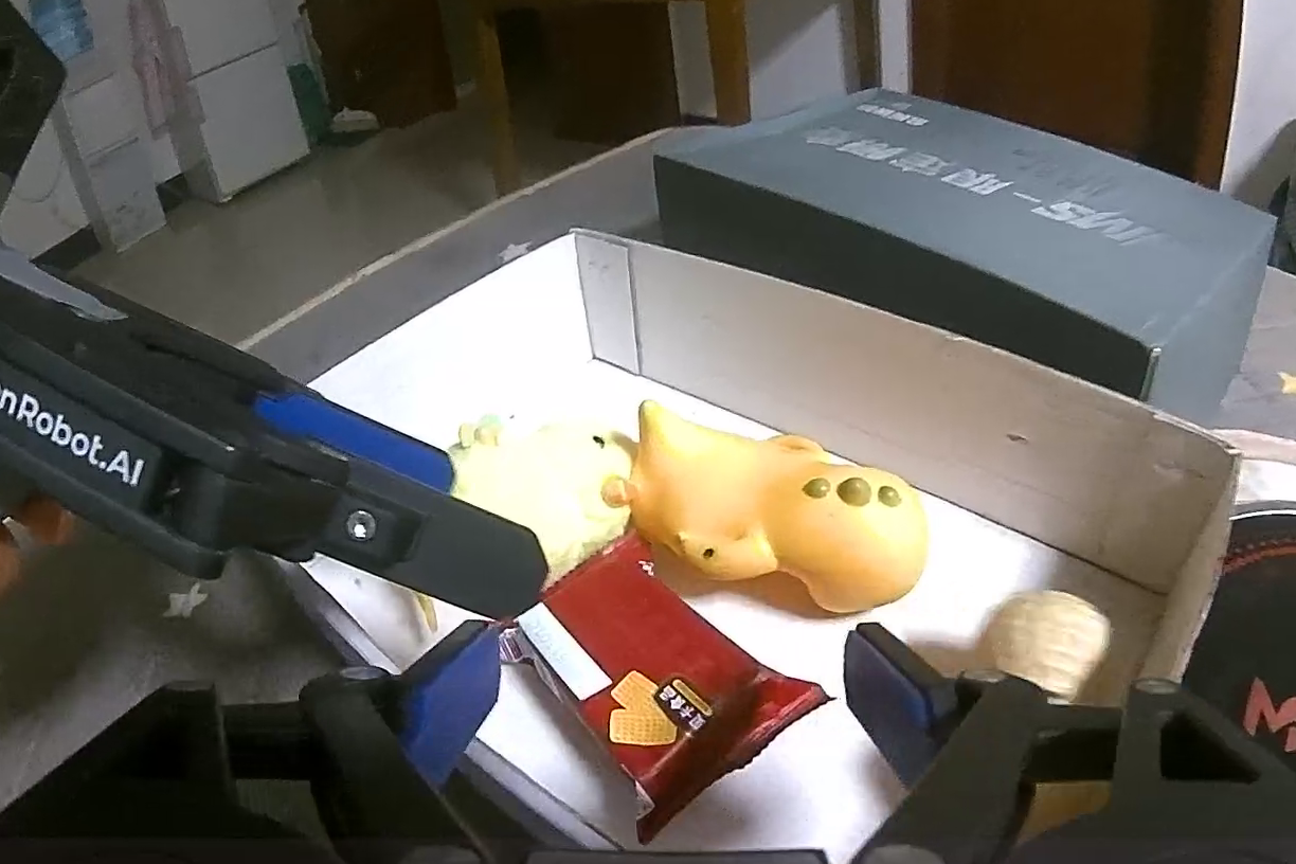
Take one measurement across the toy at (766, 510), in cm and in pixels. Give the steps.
Actual size ≈ 9.2 cm
Edge pixels: (630, 471), (926, 556)
Size in the image = √((926 − 630)² + (556 − 471)²) = 308 px
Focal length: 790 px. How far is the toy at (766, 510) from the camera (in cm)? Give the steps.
Distance = focal length × actual size / size in the image = 790 × 9.2 / 308 = 23.6 cm
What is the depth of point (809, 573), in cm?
21.5
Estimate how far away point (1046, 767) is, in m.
0.084
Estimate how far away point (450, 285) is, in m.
0.456
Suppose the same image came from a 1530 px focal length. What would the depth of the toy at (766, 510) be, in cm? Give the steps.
Distance = focal length × actual size / size in the image = 1530 × 9.2 / 308 = 45.7 cm
